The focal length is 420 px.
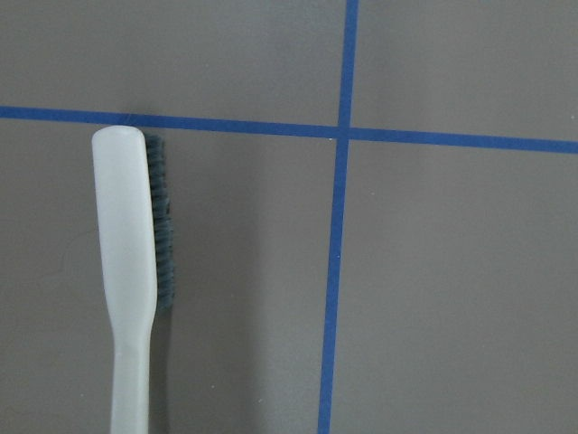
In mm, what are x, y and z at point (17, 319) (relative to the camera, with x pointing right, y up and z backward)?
(-231, -88, -352)

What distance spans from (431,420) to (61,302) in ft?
1.062

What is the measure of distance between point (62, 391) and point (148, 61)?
0.287 m

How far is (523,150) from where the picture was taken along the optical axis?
1.113 ft

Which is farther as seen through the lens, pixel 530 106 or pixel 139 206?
pixel 530 106

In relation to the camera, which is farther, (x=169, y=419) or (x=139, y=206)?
(x=169, y=419)

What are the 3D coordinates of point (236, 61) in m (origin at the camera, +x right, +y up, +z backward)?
(-0.044, 0.127, -0.344)

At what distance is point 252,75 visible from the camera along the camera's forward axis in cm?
34.4

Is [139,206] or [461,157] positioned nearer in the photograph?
[139,206]

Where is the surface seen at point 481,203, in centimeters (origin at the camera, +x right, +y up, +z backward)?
(15.7, 1.0, -34.1)

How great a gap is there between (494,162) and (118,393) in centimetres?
33.3

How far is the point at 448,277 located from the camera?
0.343 metres

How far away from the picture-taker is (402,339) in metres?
0.344

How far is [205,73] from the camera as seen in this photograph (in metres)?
0.345

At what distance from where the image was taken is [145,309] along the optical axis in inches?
11.82

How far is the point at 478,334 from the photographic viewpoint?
0.343 meters

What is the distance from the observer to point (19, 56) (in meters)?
0.347

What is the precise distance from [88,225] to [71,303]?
0.067 m

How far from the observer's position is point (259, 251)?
1.137 feet

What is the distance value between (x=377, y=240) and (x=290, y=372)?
13.1cm

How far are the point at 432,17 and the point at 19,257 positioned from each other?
0.396 m
